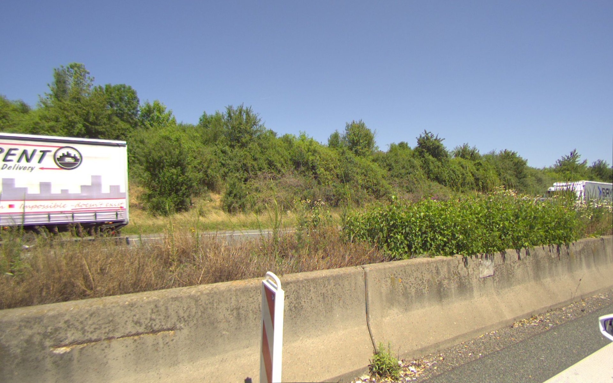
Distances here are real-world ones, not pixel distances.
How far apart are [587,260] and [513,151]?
56160mm

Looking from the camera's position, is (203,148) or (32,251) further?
(203,148)

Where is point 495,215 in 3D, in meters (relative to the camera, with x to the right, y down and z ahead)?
(2.57, 0.29, 4.32)

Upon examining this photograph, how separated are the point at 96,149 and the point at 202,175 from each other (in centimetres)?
1439

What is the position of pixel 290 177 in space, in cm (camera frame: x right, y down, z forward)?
(-171, -141, 2842)

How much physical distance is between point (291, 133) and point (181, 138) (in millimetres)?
11783

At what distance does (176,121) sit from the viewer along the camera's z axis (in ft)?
113

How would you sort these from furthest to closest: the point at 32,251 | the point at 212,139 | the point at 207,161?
the point at 212,139 > the point at 207,161 > the point at 32,251

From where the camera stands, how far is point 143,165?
1220 centimetres

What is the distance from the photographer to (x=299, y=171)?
30.5 metres

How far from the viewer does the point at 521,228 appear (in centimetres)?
448

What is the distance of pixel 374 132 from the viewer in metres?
41.0

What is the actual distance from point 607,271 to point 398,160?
3396 centimetres

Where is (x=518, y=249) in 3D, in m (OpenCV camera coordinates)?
(2.85, 0.73, 4.28)

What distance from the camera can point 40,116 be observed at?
22513 mm

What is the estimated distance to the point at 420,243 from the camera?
3.73 metres

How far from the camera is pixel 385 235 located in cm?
389

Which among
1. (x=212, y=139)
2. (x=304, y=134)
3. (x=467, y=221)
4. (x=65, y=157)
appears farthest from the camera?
(x=304, y=134)

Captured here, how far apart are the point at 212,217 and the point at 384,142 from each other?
92.0ft

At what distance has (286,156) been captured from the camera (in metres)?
30.9

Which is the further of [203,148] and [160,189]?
[203,148]

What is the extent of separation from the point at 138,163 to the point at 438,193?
33442 millimetres

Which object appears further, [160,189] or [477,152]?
[477,152]
